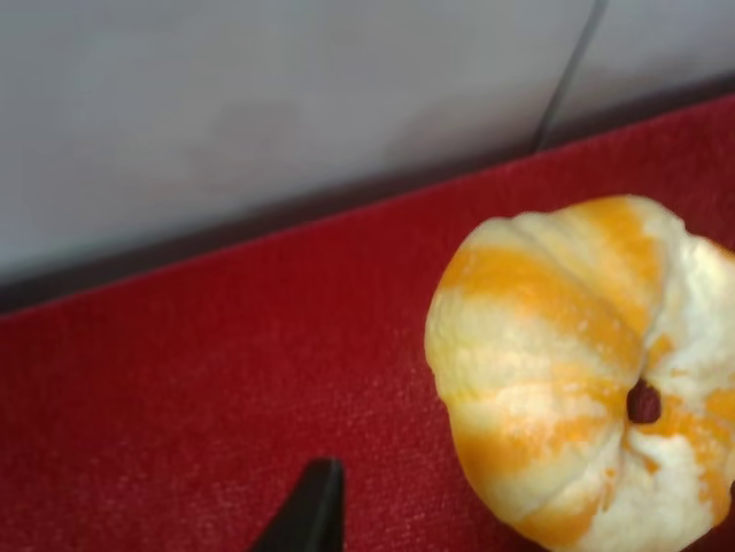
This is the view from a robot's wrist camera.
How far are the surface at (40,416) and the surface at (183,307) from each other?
Between the surface at (40,416) and the surface at (183,307), the distance is 6.6 centimetres.
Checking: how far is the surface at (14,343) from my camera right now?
The camera sees the surface at (14,343) at a depth of 27.0 centimetres.
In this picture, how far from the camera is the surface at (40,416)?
The camera's distance to the surface at (40,416) comes out to 26.5 centimetres.
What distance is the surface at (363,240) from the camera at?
The surface at (363,240) appears at a camera distance of 27.9 centimetres.
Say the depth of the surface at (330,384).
Relative to the camera, the surface at (330,384) sits at a depth of 26.5 centimetres.
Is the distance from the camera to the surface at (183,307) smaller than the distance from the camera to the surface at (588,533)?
nope
